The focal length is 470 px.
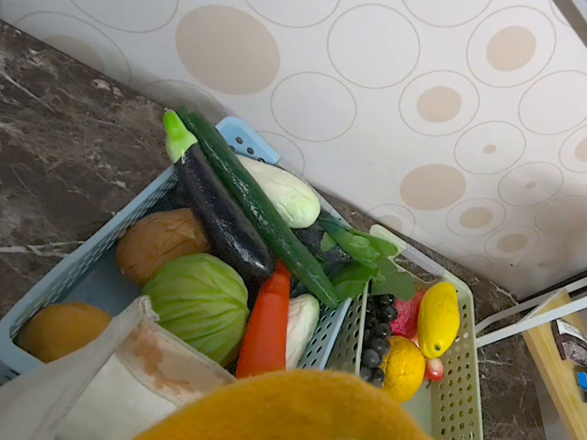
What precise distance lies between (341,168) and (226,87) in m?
0.18

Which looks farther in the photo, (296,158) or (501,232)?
(501,232)

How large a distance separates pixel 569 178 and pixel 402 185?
266 mm

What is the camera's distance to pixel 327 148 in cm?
66.3

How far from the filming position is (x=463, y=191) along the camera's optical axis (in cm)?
70.4

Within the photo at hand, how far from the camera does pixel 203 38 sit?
1.828 feet

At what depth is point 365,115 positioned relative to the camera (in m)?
0.61

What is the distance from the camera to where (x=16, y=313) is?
356mm

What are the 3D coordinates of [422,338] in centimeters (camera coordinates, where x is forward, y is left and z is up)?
(55.3, -15.7, -13.7)

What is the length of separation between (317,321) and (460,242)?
15.95 inches

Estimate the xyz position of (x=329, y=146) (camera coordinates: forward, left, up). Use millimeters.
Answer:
(657, -54, 94)

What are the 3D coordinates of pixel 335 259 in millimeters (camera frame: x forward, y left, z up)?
(545, -52, -43)

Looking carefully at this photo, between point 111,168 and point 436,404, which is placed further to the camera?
point 436,404

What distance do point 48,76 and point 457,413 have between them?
573mm

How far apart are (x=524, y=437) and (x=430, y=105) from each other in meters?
0.56

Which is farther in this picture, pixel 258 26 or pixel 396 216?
pixel 396 216

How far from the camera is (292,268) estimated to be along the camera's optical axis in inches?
19.73

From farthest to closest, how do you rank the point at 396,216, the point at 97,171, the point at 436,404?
the point at 396,216 > the point at 436,404 > the point at 97,171

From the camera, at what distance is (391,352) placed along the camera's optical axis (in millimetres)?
543

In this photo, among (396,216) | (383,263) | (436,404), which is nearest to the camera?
(383,263)

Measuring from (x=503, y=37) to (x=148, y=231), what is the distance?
0.41 metres

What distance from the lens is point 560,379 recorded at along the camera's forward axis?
0.56 metres

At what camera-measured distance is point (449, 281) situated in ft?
2.12
